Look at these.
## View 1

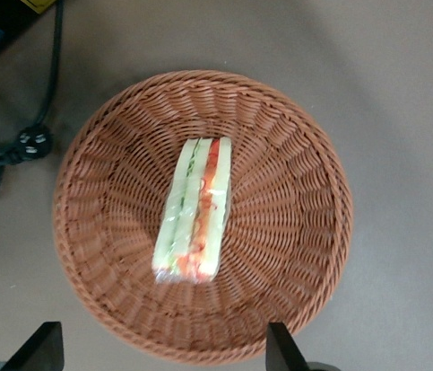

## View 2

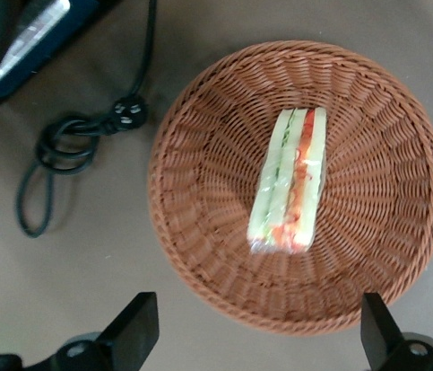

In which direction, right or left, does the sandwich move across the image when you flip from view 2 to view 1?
left

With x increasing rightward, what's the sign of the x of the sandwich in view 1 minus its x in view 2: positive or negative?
negative

